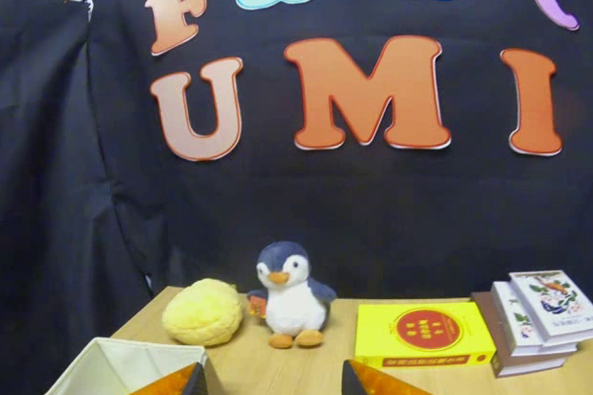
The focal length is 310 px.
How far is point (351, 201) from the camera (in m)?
0.743
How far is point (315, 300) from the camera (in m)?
0.599
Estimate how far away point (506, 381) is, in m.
0.380
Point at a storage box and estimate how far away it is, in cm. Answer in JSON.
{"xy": [115, 367], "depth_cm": 41.7}
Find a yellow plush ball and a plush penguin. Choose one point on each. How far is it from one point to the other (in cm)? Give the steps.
Yellow plush ball: pixel (202, 313), depth ≈ 59.2 cm
Plush penguin: pixel (293, 295), depth ≈ 59.7 cm
Offset across the image ≈ 18.1 cm
Depth offset = 59.7 - 59.2 = 0.5 cm
Distance = sqrt(offset across the image^2 + depth offset^2) = sqrt(18.1^2 + 0.5^2) = 18.1 cm
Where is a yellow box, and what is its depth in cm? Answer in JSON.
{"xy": [424, 334], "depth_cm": 52.1}
